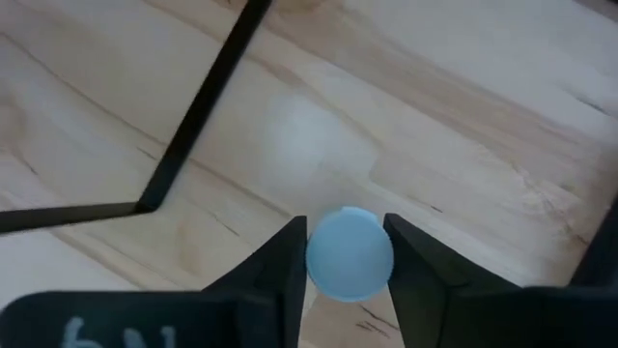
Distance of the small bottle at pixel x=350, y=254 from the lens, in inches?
Approximately 3.6in.
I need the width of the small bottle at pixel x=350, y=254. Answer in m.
About 0.025m across.
